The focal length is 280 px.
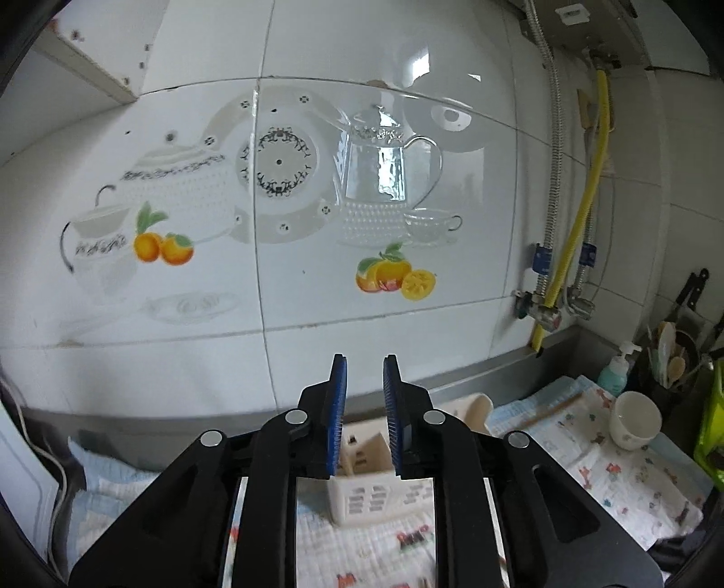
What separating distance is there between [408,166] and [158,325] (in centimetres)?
30.9

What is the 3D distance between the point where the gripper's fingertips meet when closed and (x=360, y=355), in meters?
0.199

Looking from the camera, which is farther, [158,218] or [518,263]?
[518,263]

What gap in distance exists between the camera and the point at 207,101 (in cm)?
17.8

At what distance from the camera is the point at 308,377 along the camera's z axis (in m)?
0.311

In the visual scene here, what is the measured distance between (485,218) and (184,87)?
14.67 inches

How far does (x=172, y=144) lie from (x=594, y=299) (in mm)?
778

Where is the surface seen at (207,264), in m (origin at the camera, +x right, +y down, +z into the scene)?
(-0.147, -0.026, 0.230)

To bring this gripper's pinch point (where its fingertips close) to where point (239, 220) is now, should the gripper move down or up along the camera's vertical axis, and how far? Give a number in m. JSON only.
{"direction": "up", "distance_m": 0.101}

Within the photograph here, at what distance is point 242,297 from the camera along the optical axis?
25.3 cm

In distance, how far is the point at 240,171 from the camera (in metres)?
0.215

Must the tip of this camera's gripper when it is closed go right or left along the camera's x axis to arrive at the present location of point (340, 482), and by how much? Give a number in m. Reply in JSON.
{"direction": "left", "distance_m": 0.020}

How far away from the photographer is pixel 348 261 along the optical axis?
0.924 ft

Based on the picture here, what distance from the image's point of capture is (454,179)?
0.294 metres

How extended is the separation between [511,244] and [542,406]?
1.098 ft

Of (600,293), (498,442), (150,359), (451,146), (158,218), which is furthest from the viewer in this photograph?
(600,293)

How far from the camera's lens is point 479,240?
334 millimetres

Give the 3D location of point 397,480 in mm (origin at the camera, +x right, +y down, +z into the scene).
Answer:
(29, 171, 212)

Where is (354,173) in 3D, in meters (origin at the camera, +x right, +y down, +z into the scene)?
(-0.010, -0.115, 0.253)

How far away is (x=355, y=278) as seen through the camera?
0.953 ft

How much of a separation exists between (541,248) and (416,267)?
20.9cm

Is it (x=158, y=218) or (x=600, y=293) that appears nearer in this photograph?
(x=158, y=218)

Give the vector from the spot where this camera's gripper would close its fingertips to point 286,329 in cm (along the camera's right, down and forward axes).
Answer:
(-8.1, 0.4, 15.1)

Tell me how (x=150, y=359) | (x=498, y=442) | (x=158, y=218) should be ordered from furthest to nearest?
(x=150, y=359)
(x=158, y=218)
(x=498, y=442)

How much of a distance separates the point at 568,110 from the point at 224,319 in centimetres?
63.8

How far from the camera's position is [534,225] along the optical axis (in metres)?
0.367

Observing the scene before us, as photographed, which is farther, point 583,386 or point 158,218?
point 583,386
